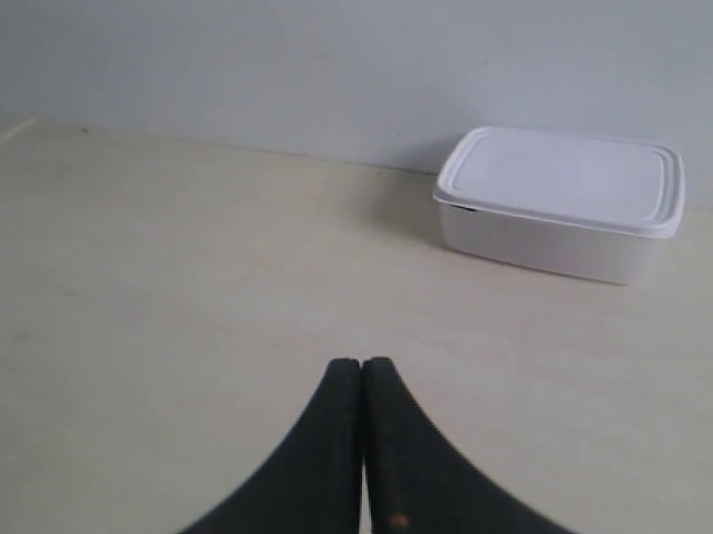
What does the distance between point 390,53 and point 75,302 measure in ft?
1.23

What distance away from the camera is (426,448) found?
8.0cm

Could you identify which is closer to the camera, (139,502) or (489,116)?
(139,502)

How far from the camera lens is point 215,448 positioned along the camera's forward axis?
0.37 meters

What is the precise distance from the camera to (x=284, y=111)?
62.9cm

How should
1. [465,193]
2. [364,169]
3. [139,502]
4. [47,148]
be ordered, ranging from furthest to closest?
[47,148], [364,169], [465,193], [139,502]

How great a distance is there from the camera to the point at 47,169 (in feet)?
2.38

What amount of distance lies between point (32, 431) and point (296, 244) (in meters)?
0.26

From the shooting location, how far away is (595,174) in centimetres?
44.9

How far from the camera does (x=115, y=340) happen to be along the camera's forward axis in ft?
1.52

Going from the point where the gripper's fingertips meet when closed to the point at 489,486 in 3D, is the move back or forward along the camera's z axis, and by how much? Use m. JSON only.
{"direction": "back", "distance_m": 0.049}

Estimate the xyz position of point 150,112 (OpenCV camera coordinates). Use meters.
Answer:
(-0.267, -0.175, 0.723)

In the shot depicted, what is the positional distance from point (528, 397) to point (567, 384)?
29 mm

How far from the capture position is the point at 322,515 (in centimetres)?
6.3

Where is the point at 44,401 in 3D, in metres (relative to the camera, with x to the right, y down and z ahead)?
(-0.237, 0.118, 0.422)

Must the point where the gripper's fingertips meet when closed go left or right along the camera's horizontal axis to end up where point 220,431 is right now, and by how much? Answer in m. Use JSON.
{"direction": "left", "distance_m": 0.095}

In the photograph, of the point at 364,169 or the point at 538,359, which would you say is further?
the point at 364,169

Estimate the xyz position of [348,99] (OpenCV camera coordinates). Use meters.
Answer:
(-0.007, -0.156, 0.584)

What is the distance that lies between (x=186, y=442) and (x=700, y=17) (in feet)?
1.54

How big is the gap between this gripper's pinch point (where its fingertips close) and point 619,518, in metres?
0.26

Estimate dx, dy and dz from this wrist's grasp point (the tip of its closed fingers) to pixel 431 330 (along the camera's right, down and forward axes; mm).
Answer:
(58, 32, 305)

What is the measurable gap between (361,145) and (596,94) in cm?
24.7

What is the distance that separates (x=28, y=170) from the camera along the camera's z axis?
0.73m

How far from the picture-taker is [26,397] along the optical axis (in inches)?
16.77

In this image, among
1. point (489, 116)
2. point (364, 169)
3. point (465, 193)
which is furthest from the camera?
point (364, 169)

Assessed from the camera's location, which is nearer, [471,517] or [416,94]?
[471,517]

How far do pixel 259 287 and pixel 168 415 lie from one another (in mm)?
136
